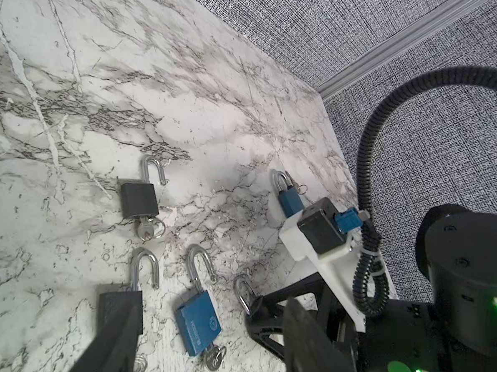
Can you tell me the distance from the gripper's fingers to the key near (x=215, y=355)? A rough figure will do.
189 mm
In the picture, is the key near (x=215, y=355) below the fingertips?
yes
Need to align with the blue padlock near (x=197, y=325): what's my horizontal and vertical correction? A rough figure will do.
8 mm to the left, 135 mm down
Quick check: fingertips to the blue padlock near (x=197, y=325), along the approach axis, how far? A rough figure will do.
88 mm
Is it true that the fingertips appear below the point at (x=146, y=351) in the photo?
no
